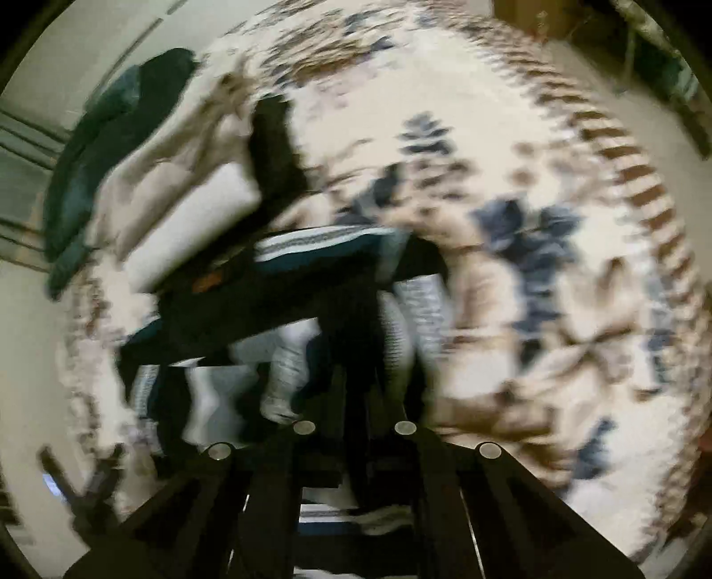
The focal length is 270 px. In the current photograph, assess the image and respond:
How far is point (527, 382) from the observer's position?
19.2 centimetres

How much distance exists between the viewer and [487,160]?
0.761 ft

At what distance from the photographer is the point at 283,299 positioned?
261 millimetres

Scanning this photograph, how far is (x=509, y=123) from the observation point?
0.226 m

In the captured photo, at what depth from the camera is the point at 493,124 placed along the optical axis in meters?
0.233

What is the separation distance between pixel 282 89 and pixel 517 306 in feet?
1.546

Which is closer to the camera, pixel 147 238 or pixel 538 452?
pixel 538 452

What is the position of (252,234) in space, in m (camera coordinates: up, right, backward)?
(0.081, -0.119, -0.306)

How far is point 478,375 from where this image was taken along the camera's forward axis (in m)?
0.208

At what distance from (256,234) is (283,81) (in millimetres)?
314

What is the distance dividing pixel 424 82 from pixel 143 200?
0.381m

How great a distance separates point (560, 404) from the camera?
0.176 metres

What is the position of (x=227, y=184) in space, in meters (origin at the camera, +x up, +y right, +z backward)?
(0.121, -0.128, -0.243)

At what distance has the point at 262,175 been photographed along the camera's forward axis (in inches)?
10.82

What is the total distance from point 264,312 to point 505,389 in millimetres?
237

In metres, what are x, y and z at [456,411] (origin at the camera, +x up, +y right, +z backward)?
(-0.092, 0.089, -0.209)

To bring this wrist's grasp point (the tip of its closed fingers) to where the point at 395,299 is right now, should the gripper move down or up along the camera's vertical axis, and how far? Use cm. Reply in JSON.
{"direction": "up", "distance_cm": 3.8}

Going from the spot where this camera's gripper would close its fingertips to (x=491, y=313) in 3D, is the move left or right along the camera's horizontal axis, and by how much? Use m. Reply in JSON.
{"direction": "right", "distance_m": 0.118}

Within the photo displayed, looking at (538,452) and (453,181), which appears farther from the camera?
(453,181)

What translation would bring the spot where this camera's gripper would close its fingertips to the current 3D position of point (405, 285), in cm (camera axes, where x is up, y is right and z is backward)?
(4.9, 3.7, -6.9)

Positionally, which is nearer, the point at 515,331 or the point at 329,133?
the point at 515,331

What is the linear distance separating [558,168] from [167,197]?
16.83 inches

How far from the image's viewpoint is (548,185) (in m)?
0.206

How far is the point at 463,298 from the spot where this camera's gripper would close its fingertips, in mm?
140

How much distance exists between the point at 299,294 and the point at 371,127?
0.708 ft
